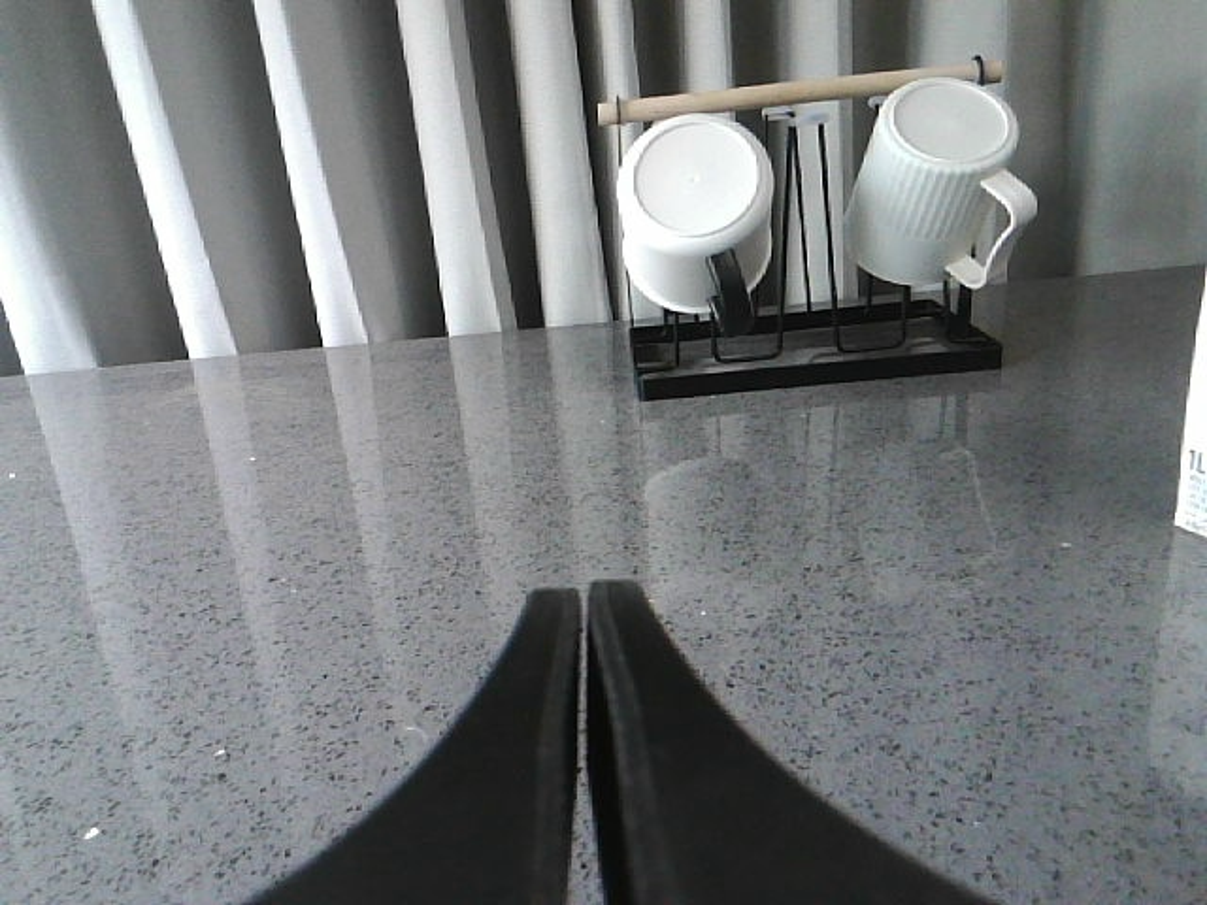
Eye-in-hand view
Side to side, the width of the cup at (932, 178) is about 0.095 m.
